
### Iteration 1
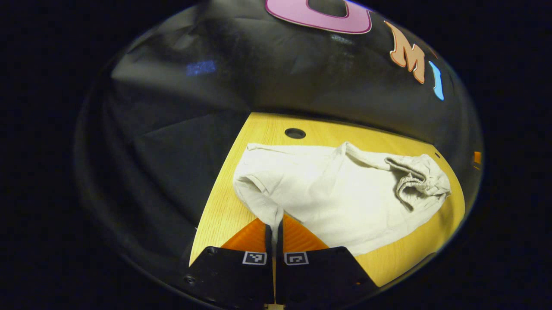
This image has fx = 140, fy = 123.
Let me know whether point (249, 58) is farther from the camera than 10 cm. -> yep
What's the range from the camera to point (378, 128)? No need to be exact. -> I'd say 42 cm.
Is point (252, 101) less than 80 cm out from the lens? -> yep

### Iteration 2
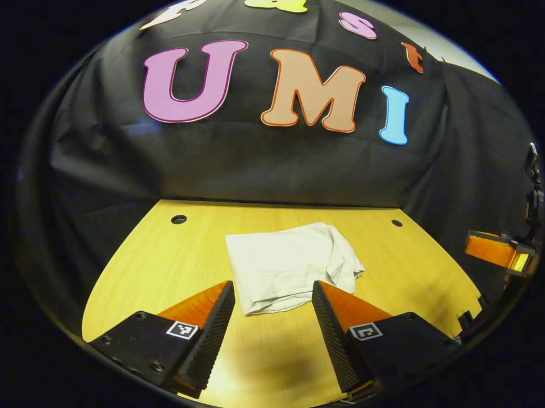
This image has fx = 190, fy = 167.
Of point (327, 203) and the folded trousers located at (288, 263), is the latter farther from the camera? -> nope
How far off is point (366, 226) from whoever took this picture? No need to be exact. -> Somewhere near 58 cm.
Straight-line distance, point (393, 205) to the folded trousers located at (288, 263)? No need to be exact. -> Straight line: 62 cm.
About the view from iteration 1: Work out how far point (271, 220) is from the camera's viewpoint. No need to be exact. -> 12 cm or so.
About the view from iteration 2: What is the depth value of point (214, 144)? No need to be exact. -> Around 46 cm.
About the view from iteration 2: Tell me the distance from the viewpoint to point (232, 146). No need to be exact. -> The camera is 47 cm from point (232, 146).
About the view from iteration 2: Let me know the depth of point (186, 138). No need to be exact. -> 43 cm from the camera.
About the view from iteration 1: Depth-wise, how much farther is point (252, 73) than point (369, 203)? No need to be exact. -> Roughly 13 cm farther from the camera.
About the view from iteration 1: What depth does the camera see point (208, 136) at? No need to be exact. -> Somewhere near 38 cm.
